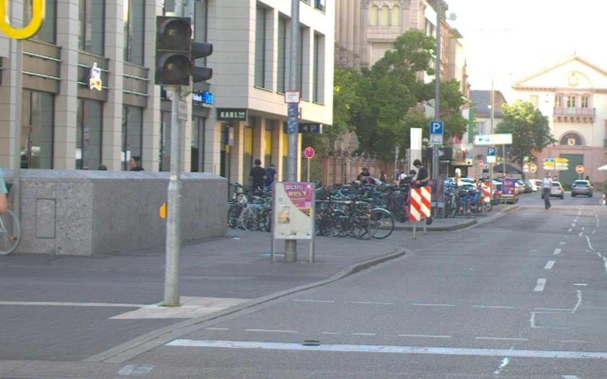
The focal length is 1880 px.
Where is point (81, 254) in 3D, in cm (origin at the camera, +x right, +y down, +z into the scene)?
(-351, 102, 2992)

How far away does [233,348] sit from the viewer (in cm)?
1686

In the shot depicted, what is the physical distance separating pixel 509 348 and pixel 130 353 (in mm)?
3703

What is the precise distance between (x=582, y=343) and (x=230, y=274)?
10.6m

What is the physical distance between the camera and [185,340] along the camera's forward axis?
1718 centimetres

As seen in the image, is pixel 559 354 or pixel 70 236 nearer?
pixel 559 354

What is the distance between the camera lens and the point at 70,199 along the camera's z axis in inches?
1180

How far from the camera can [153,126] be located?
62434mm

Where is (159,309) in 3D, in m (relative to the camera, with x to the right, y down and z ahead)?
(-1.59, 1.32, 20.88)

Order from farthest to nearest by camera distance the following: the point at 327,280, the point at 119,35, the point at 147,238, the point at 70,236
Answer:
1. the point at 119,35
2. the point at 147,238
3. the point at 70,236
4. the point at 327,280

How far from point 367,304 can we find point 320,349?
21.2ft

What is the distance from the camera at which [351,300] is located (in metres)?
23.8

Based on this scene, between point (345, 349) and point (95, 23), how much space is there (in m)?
37.0

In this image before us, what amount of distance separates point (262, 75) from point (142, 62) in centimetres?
1426

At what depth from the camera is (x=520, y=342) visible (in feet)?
60.0

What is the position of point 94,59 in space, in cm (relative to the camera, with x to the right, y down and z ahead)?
(-585, -364, 5286)

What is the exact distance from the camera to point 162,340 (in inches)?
676

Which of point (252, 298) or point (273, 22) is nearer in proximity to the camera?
point (252, 298)

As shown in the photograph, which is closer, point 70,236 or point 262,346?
point 262,346

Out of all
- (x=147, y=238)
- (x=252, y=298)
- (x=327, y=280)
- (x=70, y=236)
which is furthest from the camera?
(x=147, y=238)

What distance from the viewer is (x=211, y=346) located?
16801 mm

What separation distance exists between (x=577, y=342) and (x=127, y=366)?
16.7 ft

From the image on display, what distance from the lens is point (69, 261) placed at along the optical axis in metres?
29.7
